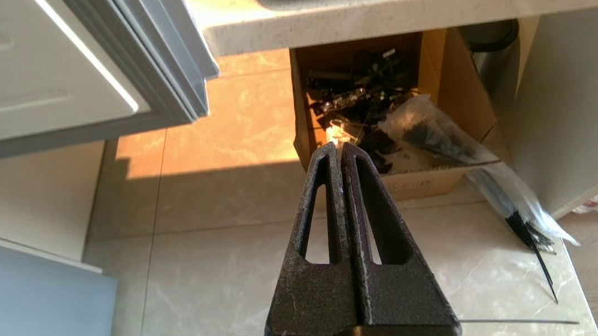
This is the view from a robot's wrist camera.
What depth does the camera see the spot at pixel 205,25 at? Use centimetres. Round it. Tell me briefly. 33 cm or so.
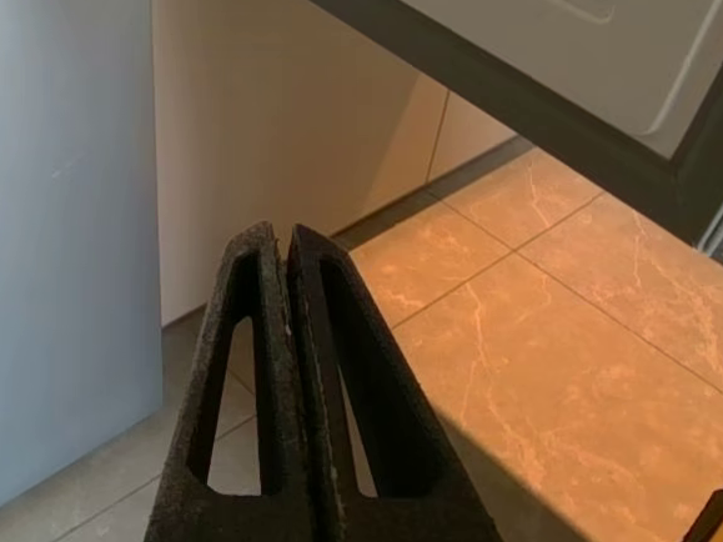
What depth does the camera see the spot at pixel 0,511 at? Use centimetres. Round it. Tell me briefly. 103 cm or so.
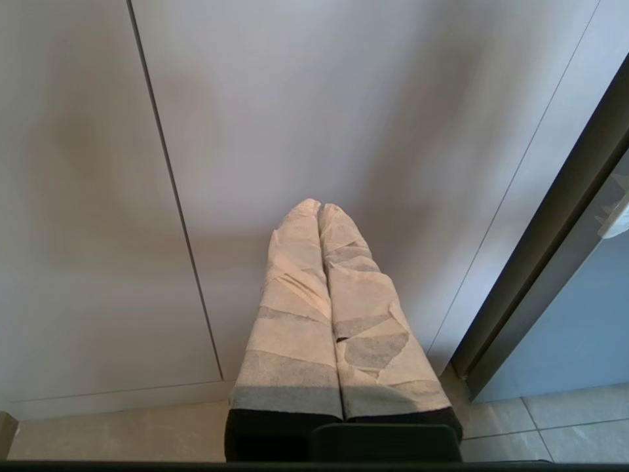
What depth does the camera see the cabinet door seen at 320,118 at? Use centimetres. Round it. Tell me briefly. 49 cm or so.
